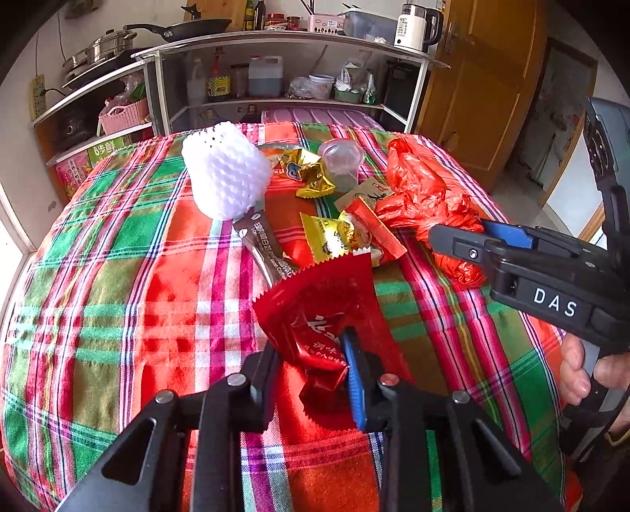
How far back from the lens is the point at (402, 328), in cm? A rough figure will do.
13 centimetres
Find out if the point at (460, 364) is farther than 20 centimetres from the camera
No
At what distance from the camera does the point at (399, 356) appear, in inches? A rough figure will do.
5 inches
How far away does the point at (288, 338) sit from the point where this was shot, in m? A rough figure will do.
0.10 metres
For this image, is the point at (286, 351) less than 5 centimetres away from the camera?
No
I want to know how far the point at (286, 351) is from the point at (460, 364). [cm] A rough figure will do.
11 centimetres
